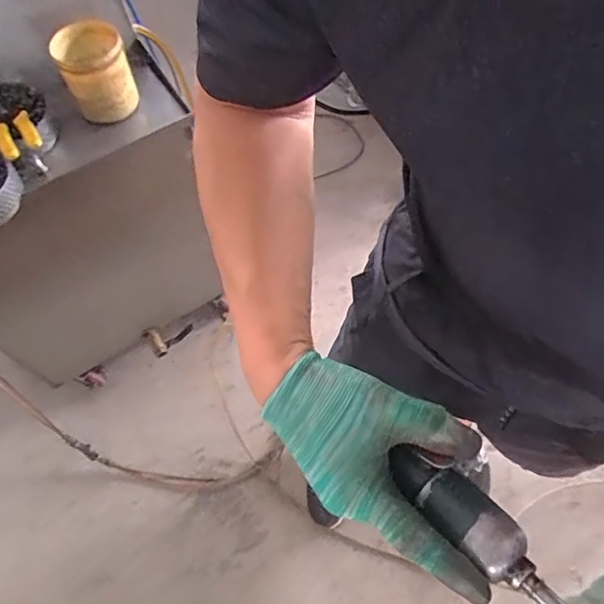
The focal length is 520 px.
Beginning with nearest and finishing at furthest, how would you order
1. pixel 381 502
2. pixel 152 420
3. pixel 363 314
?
pixel 381 502, pixel 363 314, pixel 152 420

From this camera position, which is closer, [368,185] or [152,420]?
[152,420]

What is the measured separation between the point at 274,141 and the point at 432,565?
0.302m

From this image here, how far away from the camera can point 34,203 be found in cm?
92.9

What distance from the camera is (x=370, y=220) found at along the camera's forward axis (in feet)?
5.501

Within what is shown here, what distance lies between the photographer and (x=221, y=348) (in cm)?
138.3

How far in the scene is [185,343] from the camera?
4.502ft

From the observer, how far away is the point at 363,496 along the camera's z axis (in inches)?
12.25

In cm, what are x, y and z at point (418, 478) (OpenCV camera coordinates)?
(7.3, 11.1, 32.7)

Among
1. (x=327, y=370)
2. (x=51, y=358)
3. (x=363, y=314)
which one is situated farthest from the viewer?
(x=51, y=358)

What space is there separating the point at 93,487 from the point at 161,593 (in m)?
0.302

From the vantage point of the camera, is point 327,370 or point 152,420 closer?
point 327,370

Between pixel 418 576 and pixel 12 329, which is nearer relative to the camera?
pixel 12 329

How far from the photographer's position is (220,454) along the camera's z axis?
1313mm

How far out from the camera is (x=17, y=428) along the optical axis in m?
1.347

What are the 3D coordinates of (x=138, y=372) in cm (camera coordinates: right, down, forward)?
(-42.1, 18.1, 134.7)

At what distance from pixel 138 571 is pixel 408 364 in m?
0.961

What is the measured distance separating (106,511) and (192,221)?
0.748 metres

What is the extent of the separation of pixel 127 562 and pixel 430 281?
3.627 ft

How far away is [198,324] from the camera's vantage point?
1394 millimetres

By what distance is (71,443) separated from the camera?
127.6 centimetres

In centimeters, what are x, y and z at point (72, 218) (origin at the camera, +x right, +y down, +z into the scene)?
(-45.5, -16.6, 103.9)

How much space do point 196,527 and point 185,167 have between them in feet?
2.736
